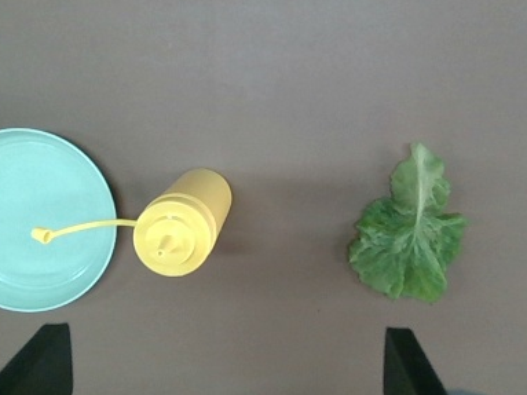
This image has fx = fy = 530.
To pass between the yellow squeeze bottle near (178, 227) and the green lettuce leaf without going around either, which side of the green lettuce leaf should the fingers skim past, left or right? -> left
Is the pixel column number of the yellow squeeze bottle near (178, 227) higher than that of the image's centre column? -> no
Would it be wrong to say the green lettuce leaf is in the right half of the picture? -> no
